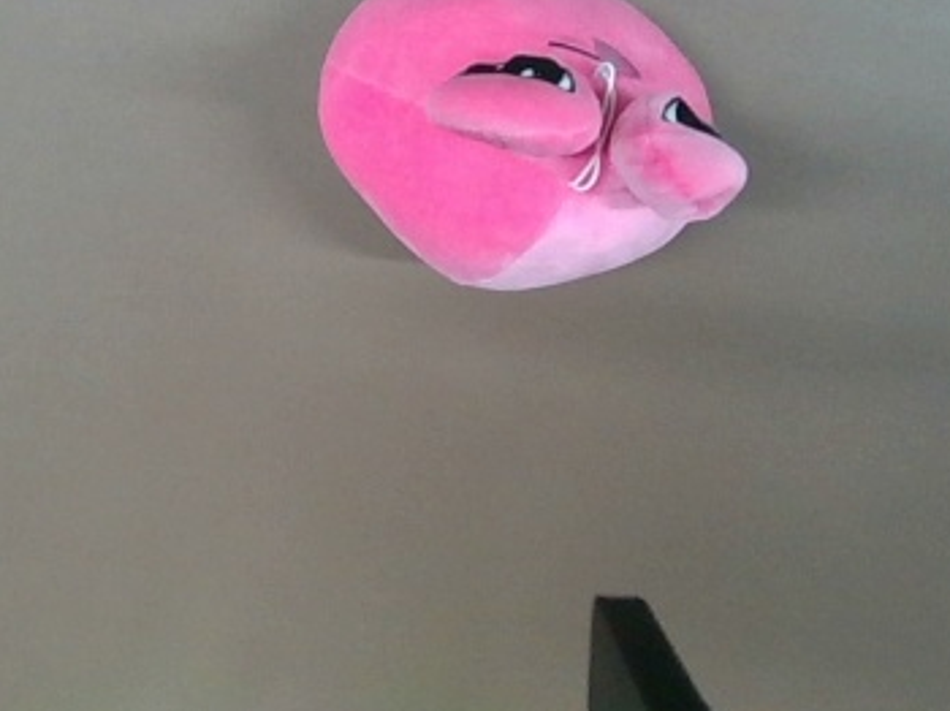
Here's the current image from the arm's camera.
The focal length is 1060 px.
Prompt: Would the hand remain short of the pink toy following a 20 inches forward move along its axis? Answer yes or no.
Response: no

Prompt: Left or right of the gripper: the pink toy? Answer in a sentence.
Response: For alignment with the pink toy, the direction of travel is right.

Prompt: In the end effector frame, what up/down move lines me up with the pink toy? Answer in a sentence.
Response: On the wrist cam picture, the pink toy is away from where the fingers aim, vertically, by 3.8 inches up.

